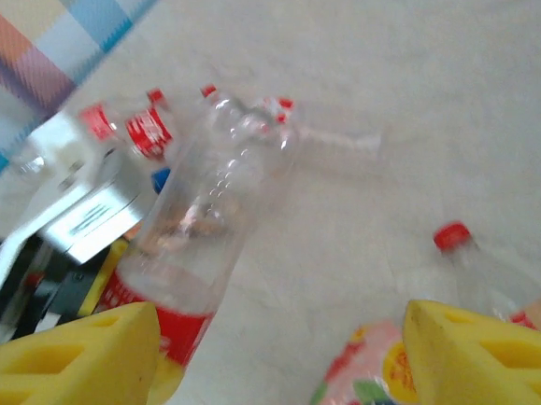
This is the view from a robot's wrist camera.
Operator: Does the ray from the fingers go within 30mm of the held bottle at (200, 219)?
[A] No
[B] Yes
Robot: A
Operator: What is the forward (approach-axis) distance from the jaw tips to the held bottle at (200, 219)?
[A] 104mm
[B] 202mm
[C] 395mm
Robot: A
Operator: Are the gripper fingertips closer than 400mm to the red-capped bottle at (493, 284)?
[A] Yes
[B] No
Robot: A
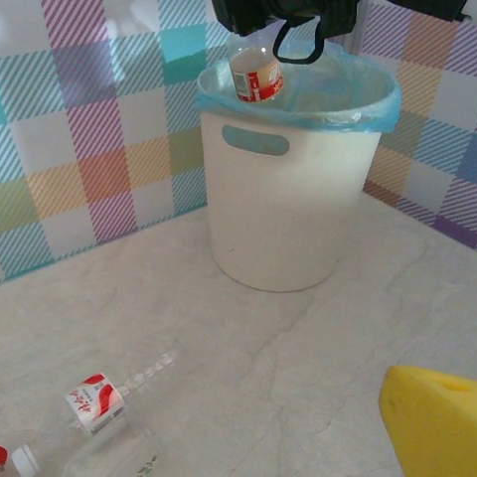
Operator: Does the ray from the fingers go within 50mm of the held bottle at (256, 75)?
[A] No
[B] Yes
Robot: A
Operator: What is the forward (approach-axis) distance from the jaw tips to the held bottle at (256, 75)?
[A] 147mm
[B] 86mm
[C] 423mm
[D] 249mm
Robot: C
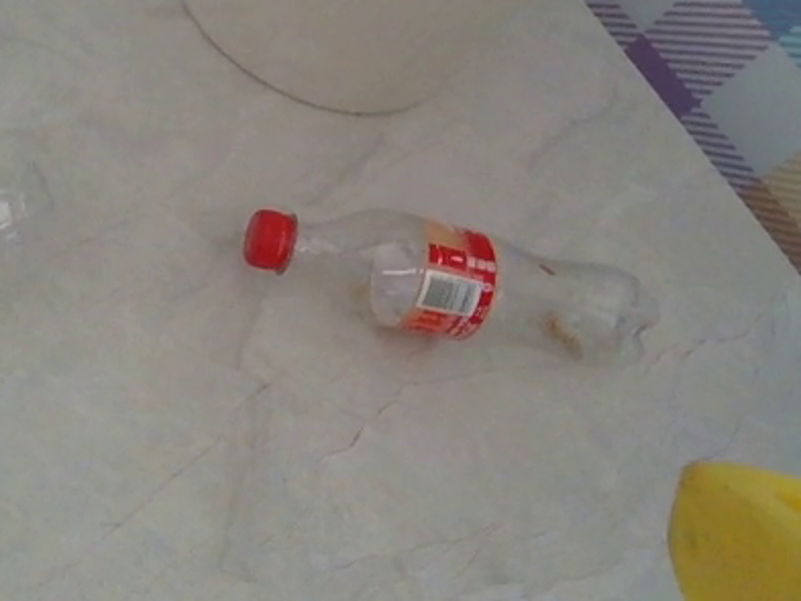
Operator: What is the forward (approach-axis) distance from the jaw tips to the red-capped bottle at (445, 284)?
[A] 165mm
[B] 482mm
[C] 96mm
[D] 282mm
Robot: D
